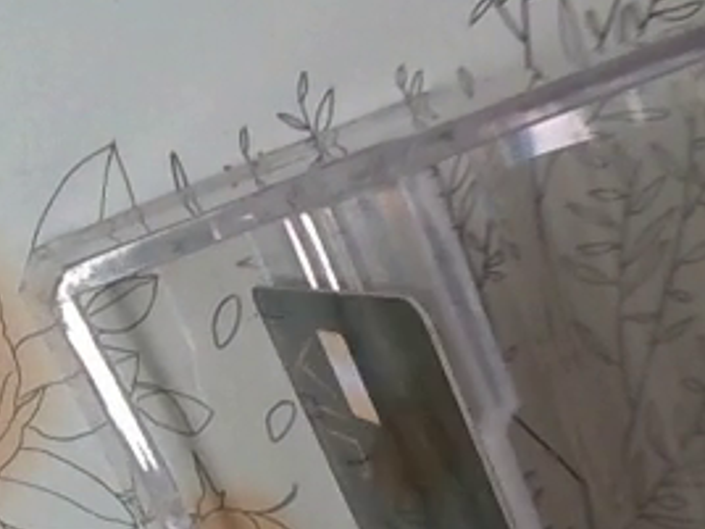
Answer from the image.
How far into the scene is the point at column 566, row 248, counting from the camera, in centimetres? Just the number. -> 14.2
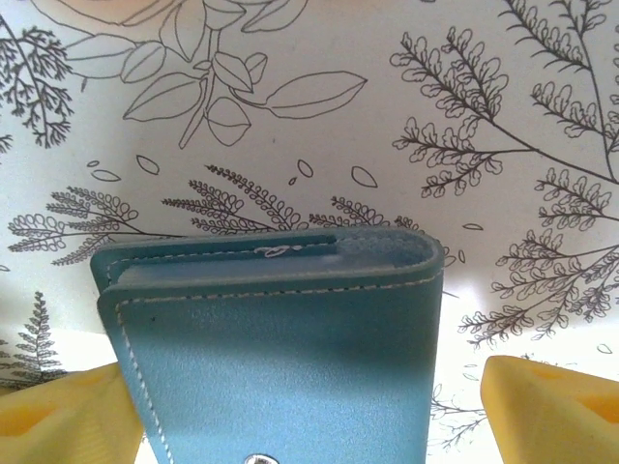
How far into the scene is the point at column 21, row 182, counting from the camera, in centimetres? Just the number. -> 8.4
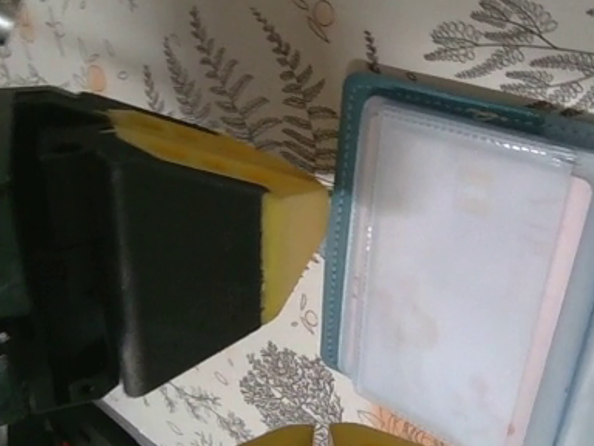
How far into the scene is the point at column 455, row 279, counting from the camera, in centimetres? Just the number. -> 16.4
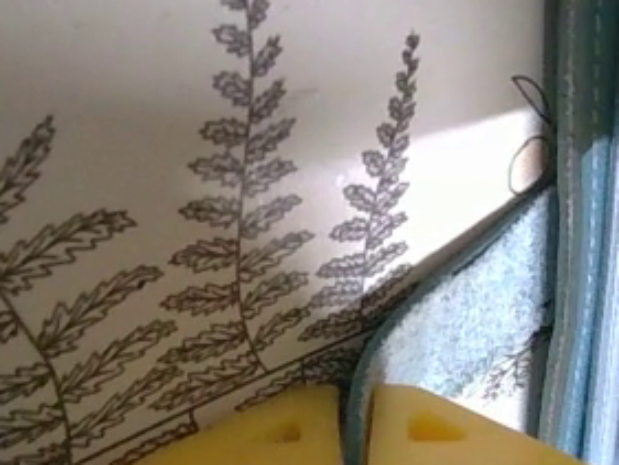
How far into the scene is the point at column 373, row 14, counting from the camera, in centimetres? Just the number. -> 7.7
